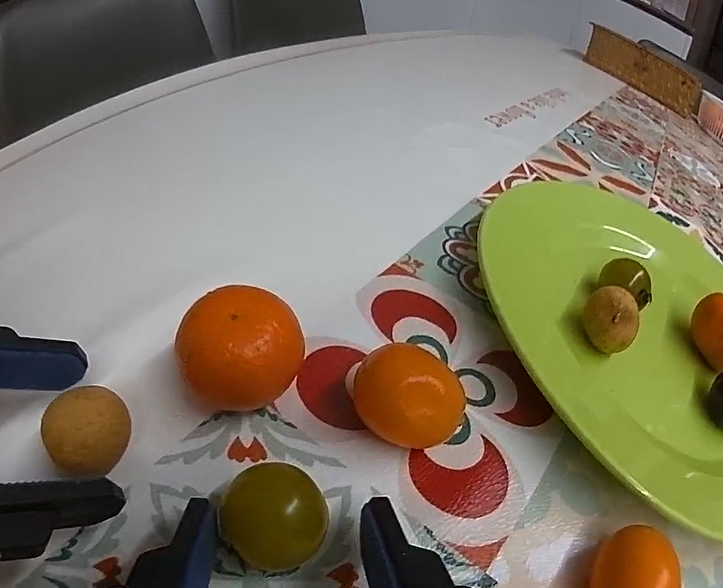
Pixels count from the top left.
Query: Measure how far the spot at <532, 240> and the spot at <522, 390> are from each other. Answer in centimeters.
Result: roughly 8.3 cm
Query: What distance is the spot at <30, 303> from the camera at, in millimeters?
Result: roughly 166 mm
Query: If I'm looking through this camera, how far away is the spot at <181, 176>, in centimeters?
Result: roughly 24.8 cm
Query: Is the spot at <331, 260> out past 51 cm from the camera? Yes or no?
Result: no
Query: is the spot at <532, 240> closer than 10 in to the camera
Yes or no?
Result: yes
